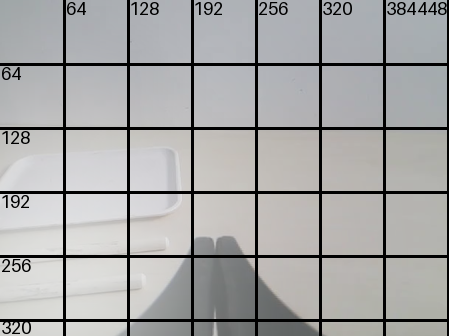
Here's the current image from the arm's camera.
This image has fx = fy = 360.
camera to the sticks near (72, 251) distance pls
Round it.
Close to 41cm.
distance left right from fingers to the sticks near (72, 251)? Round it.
15cm to the left, roughly.
